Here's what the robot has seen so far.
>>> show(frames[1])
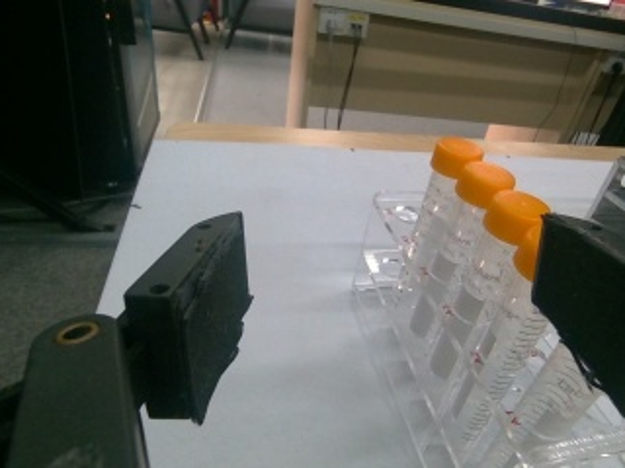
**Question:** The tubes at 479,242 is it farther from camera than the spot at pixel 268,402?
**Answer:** Nope

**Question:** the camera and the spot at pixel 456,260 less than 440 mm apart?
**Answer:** Yep

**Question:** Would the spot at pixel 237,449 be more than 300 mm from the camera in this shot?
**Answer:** Nope

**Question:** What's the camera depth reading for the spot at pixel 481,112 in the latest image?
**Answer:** ~1651 mm

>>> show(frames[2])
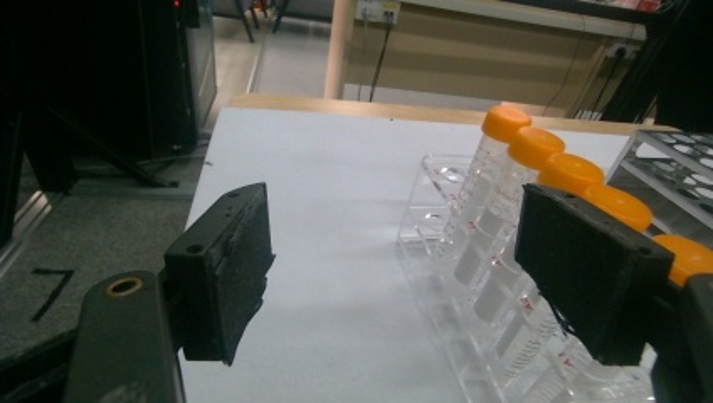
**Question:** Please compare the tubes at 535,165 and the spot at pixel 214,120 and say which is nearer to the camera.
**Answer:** The tubes at 535,165

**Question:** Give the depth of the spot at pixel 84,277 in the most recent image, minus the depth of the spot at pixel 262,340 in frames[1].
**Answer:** 770 mm

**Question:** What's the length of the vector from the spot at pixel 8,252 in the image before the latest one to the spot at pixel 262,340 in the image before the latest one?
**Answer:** ~1356 mm

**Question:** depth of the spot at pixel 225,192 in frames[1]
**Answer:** ~360 mm

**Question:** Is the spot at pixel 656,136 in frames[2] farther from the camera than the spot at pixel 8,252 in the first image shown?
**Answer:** Nope

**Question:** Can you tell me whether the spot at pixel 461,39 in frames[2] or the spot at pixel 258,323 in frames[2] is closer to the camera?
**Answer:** The spot at pixel 258,323 in frames[2]

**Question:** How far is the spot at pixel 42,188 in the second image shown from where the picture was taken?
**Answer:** ~1235 mm

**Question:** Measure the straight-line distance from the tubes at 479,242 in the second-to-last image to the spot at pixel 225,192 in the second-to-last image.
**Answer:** ~251 mm

